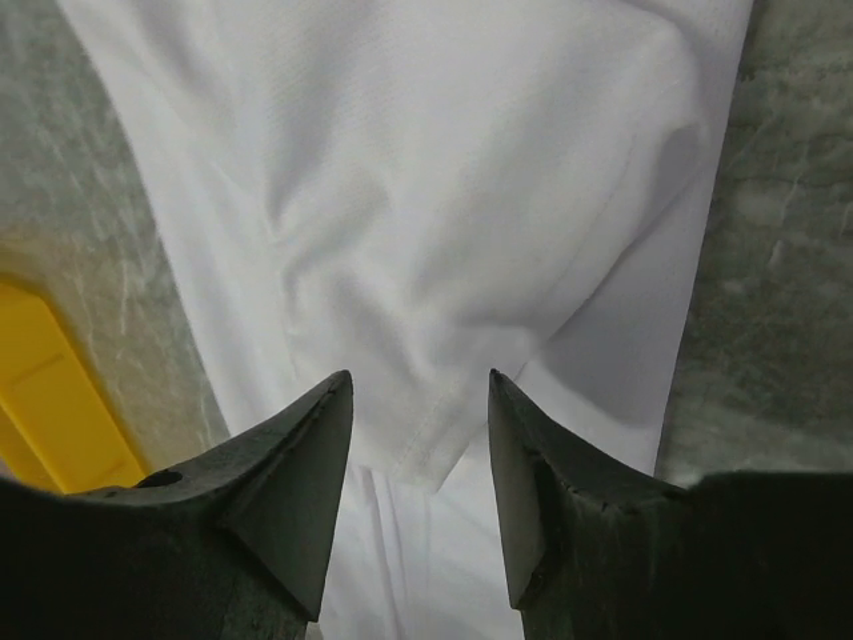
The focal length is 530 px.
Query: For someone standing behind the camera and looking the same way, is the yellow tray seen at x=63, y=443 to their left or right?
Result: left
Query: To reach the yellow tray seen at x=63, y=443 from the image centre, should the gripper move away from or towards the image's left edge?
Result: towards
